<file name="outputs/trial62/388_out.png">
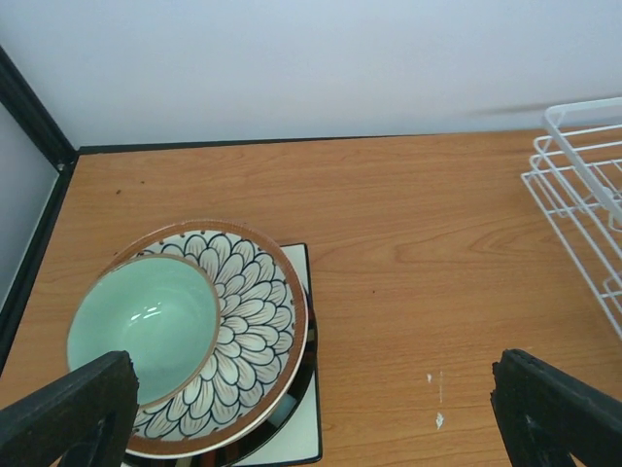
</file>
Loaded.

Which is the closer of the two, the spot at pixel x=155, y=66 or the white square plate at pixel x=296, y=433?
The white square plate at pixel x=296, y=433

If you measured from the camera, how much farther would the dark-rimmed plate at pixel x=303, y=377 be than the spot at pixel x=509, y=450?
0.251 m

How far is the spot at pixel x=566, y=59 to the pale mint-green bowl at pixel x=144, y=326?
0.591 m

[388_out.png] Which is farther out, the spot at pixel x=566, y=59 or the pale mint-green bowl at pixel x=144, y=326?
The spot at pixel x=566, y=59

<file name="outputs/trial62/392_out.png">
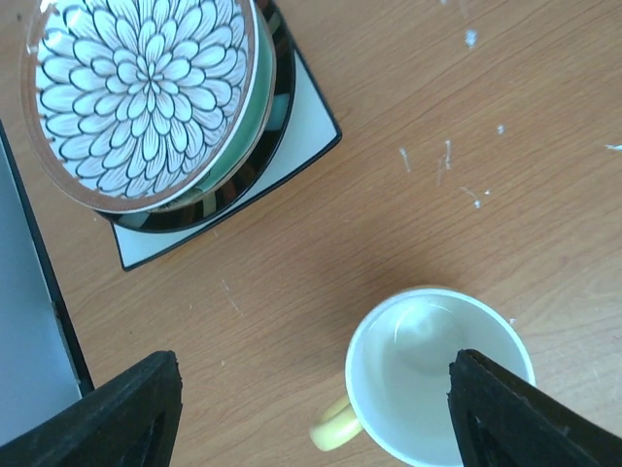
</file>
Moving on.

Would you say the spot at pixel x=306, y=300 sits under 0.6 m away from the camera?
Yes

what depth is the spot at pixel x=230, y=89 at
0.264 m

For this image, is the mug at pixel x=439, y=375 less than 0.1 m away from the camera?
No

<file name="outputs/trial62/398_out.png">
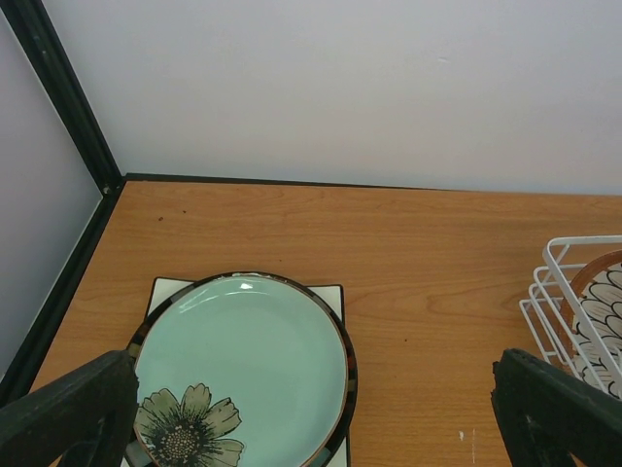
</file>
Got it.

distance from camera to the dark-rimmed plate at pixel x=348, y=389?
0.344 m

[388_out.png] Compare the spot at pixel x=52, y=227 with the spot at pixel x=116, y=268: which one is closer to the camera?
The spot at pixel x=116, y=268

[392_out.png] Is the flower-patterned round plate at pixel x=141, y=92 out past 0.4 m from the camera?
No

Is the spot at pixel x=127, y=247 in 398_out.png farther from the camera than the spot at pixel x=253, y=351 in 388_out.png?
Yes

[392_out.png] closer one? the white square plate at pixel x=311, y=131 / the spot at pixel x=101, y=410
The spot at pixel x=101, y=410

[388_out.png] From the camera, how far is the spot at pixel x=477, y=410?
0.355 m

